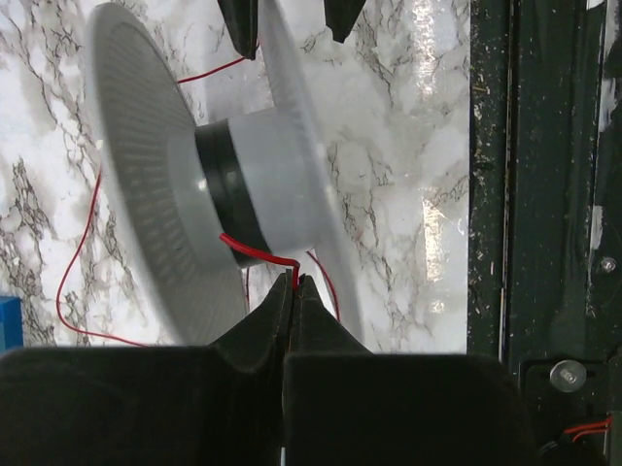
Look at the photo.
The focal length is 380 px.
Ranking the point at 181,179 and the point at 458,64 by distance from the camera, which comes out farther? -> point at 458,64
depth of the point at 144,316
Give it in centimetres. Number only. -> 34.3
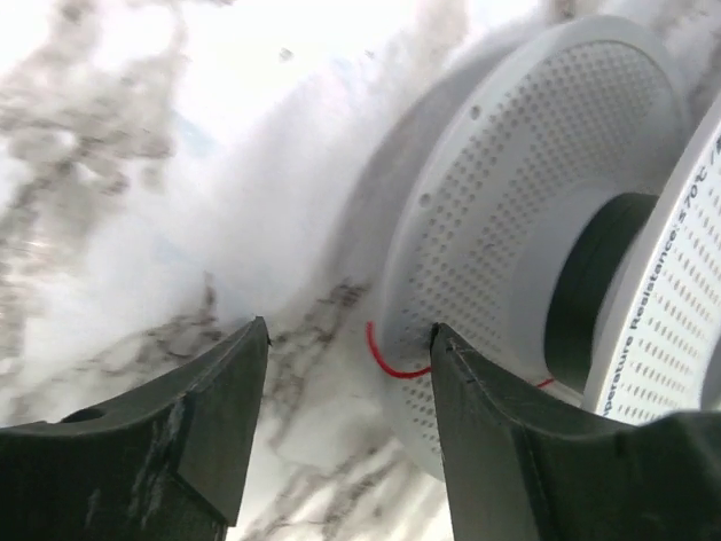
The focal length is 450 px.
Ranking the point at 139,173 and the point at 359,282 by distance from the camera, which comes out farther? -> point at 359,282
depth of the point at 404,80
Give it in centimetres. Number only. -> 15.3
